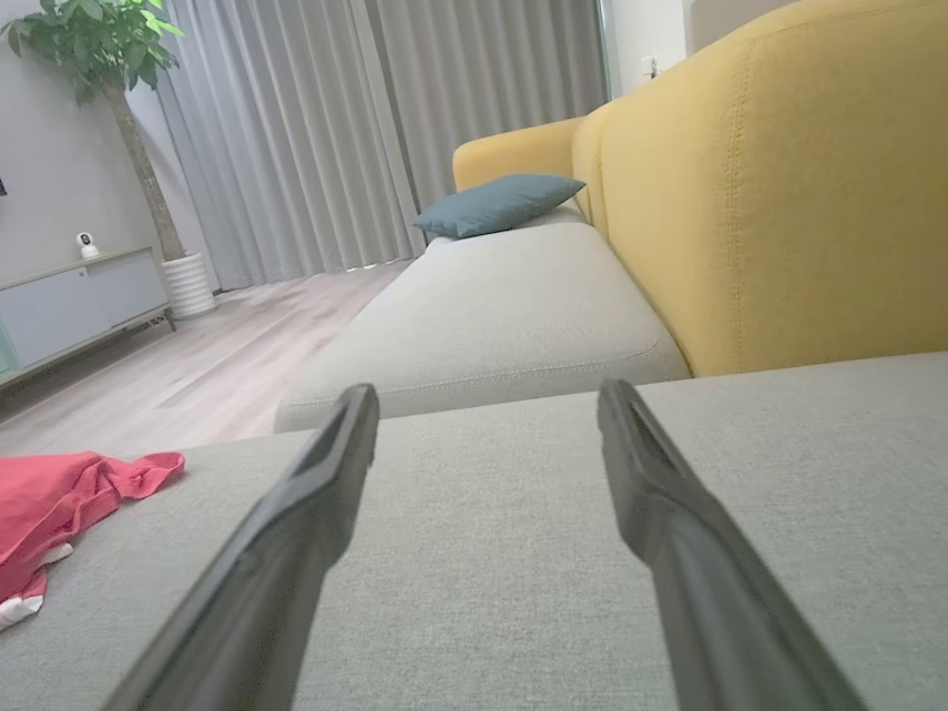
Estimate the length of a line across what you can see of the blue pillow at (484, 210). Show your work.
Physical size ≈ 51.0 cm
Edges: (428, 231), (571, 179)
Apparent size = √((571 − 428)² + (231 − 179)²) = 152 px
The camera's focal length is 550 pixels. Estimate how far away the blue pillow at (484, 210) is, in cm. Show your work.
Depth = focal length × physical size ÷ apparent size = 550 × 51.0 ÷ 152 = 184.5 cm
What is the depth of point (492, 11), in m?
3.404
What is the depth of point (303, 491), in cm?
8.2
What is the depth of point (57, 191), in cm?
287.2
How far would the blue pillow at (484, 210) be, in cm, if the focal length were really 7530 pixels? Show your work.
Depth = focal length × physical size ÷ apparent size = 7530 × 51.0 ÷ 152 = 2526.5 cm
